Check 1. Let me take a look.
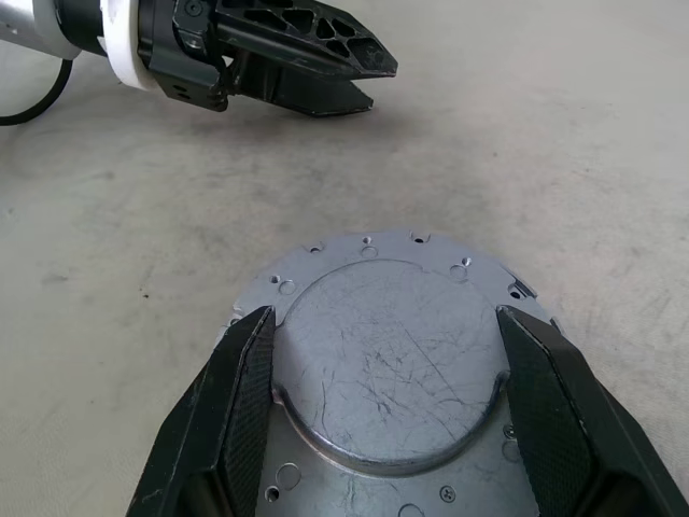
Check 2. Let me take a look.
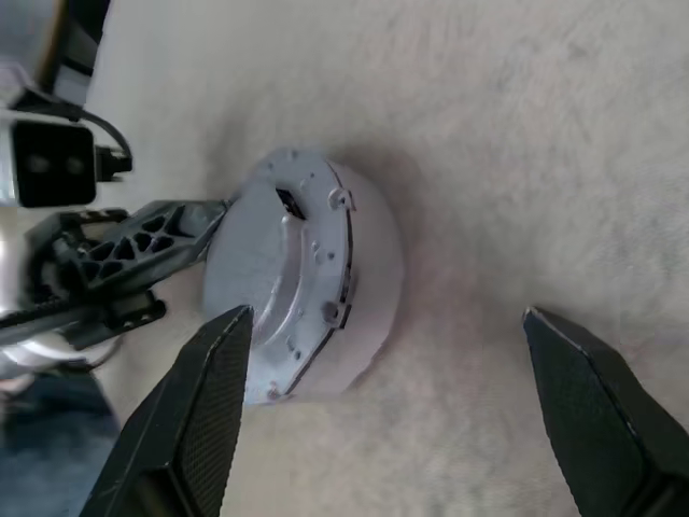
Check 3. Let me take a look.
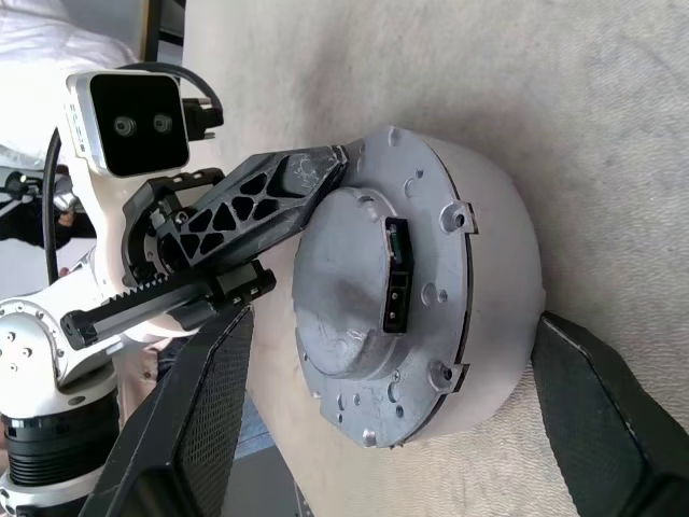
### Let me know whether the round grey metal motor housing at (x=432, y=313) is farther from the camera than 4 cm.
Yes.

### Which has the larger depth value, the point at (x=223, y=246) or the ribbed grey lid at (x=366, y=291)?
Between the point at (x=223, y=246) and the ribbed grey lid at (x=366, y=291), the one lying at greater depth is the point at (x=223, y=246).

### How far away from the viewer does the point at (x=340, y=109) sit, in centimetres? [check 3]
The point at (x=340, y=109) is at a depth of 20.2 cm.

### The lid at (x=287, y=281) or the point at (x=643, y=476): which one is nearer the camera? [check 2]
Of the lid at (x=287, y=281) and the point at (x=643, y=476), the shallower in depth is the point at (x=643, y=476).

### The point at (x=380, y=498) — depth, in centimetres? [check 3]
Looking through the camera, the point at (x=380, y=498) is about 16.9 cm away.

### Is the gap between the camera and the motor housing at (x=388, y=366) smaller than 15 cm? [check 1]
Yes.

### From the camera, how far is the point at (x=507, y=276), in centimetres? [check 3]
The depth at the point at (x=507, y=276) is 9.3 cm.

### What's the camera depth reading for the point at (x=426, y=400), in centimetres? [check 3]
The distance from the camera to the point at (x=426, y=400) is 9.5 cm.

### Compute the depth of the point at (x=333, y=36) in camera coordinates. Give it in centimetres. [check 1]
The depth of the point at (x=333, y=36) is 15.8 cm.

